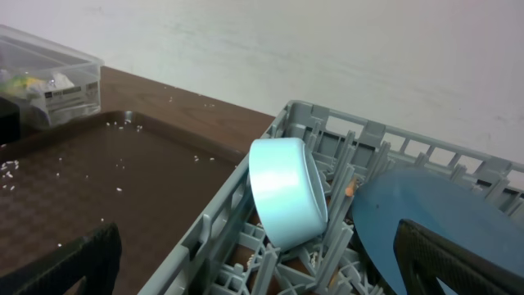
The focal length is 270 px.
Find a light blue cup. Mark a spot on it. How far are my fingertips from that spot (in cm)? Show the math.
Where the fingertips would meet: at (258, 243), depth ≈ 9.5 cm
Light blue cup: at (286, 185), depth ≈ 22.9 cm
Ahead = object depth − fingertip depth = 22.9 − 9.5 = 13.4 cm
Right of the fingertips ≈ 2.4 cm
Down from the fingertips ≈ -0.1 cm
Total distance = √(ahead² + right² + down²) = √(13.4² + 2.4² + (-0.1)²) = 13.6 cm
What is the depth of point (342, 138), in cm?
46.6
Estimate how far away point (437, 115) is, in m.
0.533
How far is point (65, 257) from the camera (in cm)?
6.9
